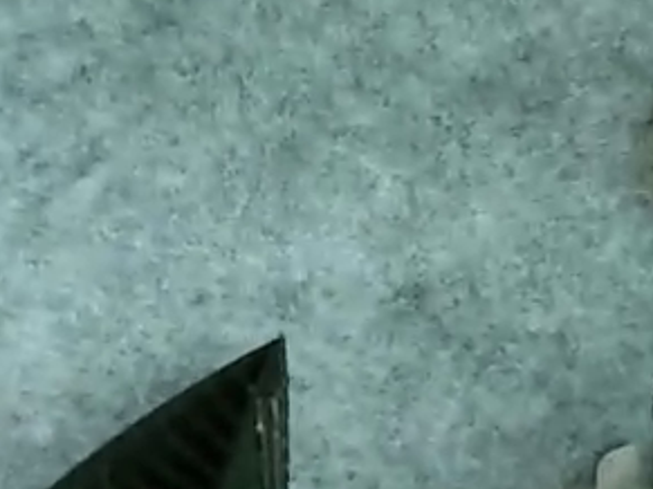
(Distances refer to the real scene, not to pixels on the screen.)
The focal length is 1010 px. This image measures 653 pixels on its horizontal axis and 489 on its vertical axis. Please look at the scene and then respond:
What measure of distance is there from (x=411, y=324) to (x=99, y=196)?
0.148 ft

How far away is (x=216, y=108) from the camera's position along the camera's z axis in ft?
0.43

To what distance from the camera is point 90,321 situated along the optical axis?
13.3 centimetres

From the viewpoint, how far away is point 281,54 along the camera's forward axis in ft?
0.42

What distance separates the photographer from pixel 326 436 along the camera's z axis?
140mm

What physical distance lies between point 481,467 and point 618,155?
48 millimetres

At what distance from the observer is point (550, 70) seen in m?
0.14

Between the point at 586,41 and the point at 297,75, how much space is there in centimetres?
3.9

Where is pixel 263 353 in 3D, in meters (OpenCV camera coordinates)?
(-0.008, 0.014, 0.126)

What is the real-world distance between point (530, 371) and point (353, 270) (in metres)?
0.03

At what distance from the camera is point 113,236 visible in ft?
0.43

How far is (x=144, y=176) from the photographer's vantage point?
13.0 centimetres

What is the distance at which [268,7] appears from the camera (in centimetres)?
12.8

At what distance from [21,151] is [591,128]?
0.07 m

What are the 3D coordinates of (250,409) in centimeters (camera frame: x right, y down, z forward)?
(-0.9, 1.9, 11.5)

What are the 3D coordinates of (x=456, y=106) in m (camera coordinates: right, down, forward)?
(0.017, -0.018, 0.134)

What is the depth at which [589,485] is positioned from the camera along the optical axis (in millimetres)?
147
